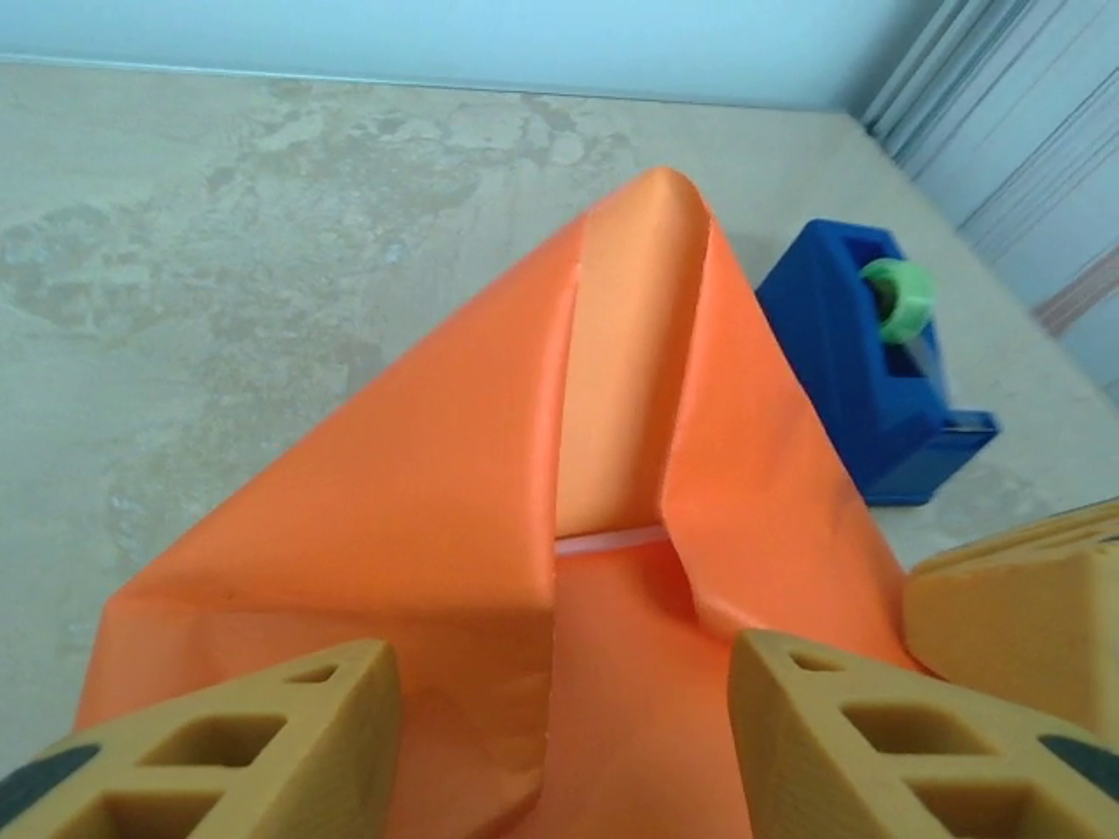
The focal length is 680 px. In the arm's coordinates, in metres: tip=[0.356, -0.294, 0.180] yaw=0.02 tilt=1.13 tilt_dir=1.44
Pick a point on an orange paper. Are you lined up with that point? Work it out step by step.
Orange paper: pixel (635, 437)
Where the gripper would land if it went straight down: (399, 816)
Gap right in the image ≈ 0.014 m
Gap up in the image ≈ 0.041 m
Image right, in the arm's axes = (cos(yaw), sin(yaw)) = (cos(0.02), sin(0.02)) = (1.000, 0.020)
Image up, in the arm's axes = (-sin(yaw), cos(yaw)) = (-0.020, 1.000)
Move = gap right * image right + gap up * image up = 0.014 * (1.000, 0.020) + 0.041 * (-0.020, 1.000) = (0.013, 0.041) m
Goal = tip + move = (0.356, -0.294) + (0.013, 0.041) = (0.369, -0.253) m
Distance to move = sqrt(0.013^2 + 0.041^2) = 0.043 m
Lined up (within 0.02 m)? 0.043 >= 0.02, so no
